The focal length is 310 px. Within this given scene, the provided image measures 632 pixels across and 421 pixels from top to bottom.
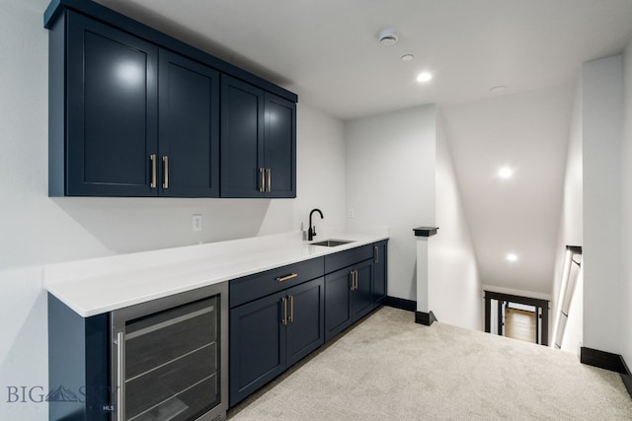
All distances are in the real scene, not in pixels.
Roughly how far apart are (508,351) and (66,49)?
3.70 metres

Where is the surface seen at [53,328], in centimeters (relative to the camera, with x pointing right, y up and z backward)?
(-139, -63, -165)

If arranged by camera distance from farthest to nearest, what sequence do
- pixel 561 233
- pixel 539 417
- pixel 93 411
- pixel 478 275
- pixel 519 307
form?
pixel 519 307, pixel 478 275, pixel 561 233, pixel 539 417, pixel 93 411

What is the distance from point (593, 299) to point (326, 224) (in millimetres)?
2546

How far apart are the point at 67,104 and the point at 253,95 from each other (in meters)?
1.24

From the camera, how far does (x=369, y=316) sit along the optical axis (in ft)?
11.5

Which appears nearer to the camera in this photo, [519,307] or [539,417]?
[539,417]

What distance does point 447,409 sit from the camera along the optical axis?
1976 mm

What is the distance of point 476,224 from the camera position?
4.73m

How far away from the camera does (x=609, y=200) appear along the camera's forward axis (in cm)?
234

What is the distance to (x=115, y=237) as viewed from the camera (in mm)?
1960

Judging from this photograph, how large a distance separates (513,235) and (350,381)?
3.63m

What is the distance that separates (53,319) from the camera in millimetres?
1655

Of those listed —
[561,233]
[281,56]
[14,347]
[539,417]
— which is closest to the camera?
[14,347]

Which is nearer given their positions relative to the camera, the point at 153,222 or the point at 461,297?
the point at 153,222

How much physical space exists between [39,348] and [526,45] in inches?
142

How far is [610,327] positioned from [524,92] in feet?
7.31

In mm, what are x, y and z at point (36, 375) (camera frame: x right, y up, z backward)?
(-1506, -887, -1677)

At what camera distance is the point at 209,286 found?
1.73 metres

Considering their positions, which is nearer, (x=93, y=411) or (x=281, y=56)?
(x=93, y=411)

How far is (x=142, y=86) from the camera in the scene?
178 centimetres

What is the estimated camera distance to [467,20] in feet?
6.29

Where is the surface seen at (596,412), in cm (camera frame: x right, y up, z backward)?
(175, -126, -194)
